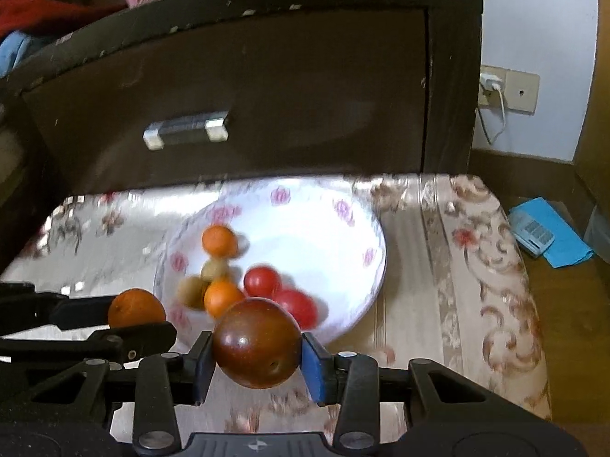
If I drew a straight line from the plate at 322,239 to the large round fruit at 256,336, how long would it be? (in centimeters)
17.6 cm
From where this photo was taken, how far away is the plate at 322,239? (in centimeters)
28.8 cm
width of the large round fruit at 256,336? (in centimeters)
3.6 cm
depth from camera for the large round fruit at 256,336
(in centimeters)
12.6 cm
